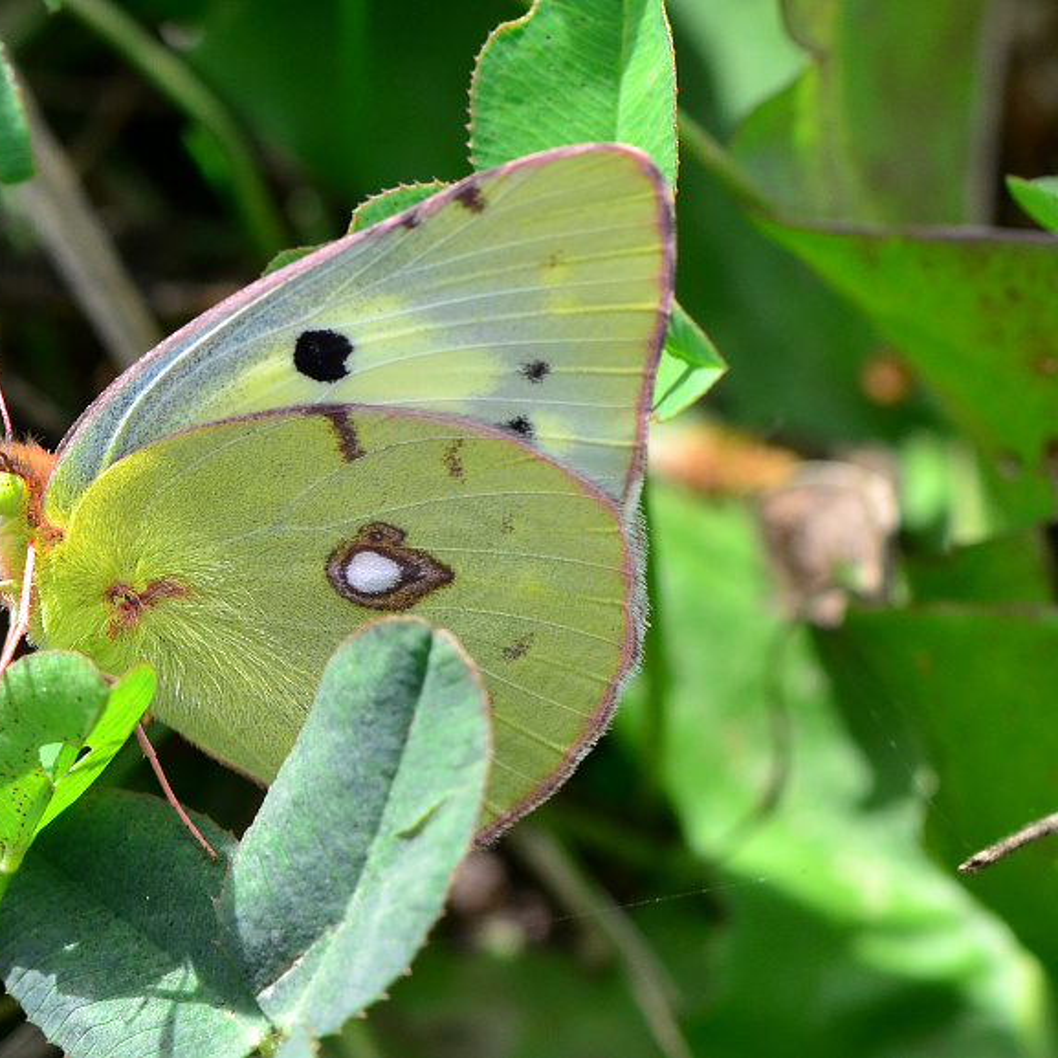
Q1. Using depth, how far is the butterfly at (373, 470) from the green leaf at (362, 827) in cm?
A1. 2.1 centimeters

Q2. Using depth, how far is the point at (774, 750) from the point at (589, 186) in cm?
A2. 4.9 centimeters

Q3. Using depth, how far is the point at (270, 404) from the point at (55, 686) in cm?
A3. 2.3 centimeters

Q4. How far is the green leaf at (362, 827) from me, looking through this camera in cm?
A4. 7.3 centimeters

Q5. How far does the camera sit from the butterfly in cm?
A5. 9.0 centimeters

Q6. Tell me which of the point at (774, 750) and the point at (589, 186) is more distant from the lens.
A6. The point at (774, 750)

Q7. Give the depth of the point at (270, 404) relative to the camera. Report lengths in cm.
A7. 9.1 centimeters

Q8. For this image, determine the depth of the point at (55, 686). Report lengths in cm.
A8. 7.2 centimeters

